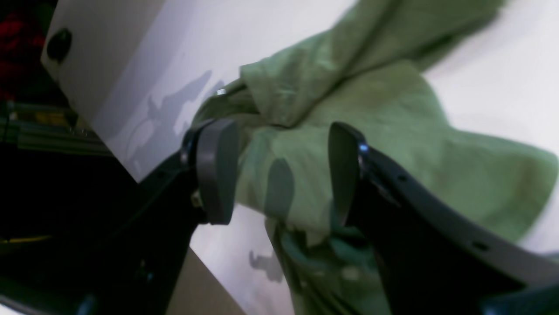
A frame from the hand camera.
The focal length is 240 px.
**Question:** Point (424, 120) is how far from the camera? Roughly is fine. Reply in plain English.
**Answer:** Point (424, 120) has a depth from the camera of 163 mm.

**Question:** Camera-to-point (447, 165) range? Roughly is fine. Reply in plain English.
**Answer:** The picture puts point (447, 165) at a depth of 144 mm.

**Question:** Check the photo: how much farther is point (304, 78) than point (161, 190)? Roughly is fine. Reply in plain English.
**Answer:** Seen from the camera, point (304, 78) lies further off than point (161, 190) by about 129 mm.

